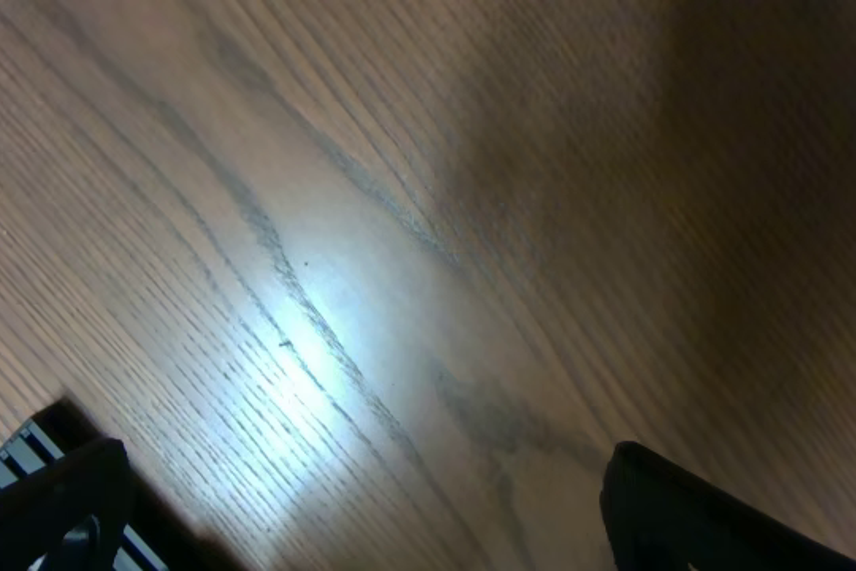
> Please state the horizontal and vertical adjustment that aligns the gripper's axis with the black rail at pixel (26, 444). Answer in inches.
left 6.6 inches, down 4.4 inches
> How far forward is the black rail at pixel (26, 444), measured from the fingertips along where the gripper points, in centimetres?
12.3 centimetres
